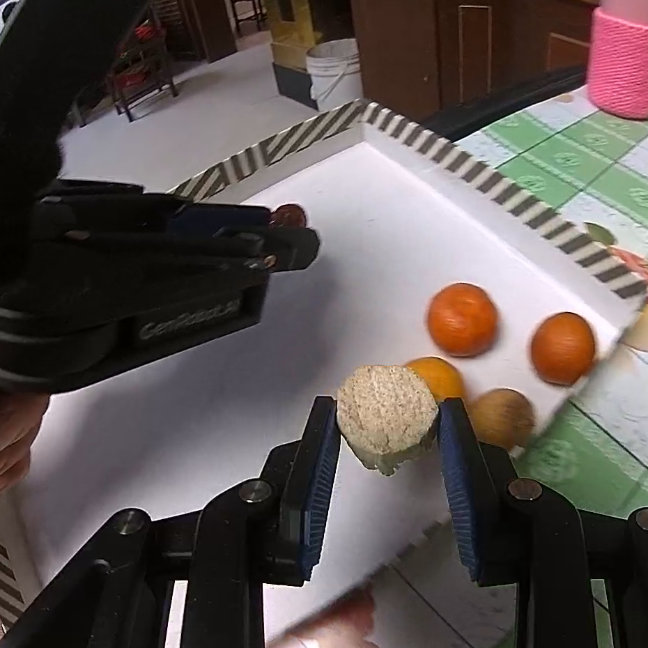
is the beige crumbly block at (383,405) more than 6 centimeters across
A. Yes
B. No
B
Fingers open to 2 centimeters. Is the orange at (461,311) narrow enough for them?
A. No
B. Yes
A
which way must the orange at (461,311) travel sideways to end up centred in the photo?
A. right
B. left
B
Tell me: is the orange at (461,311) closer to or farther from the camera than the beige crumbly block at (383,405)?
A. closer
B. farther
B
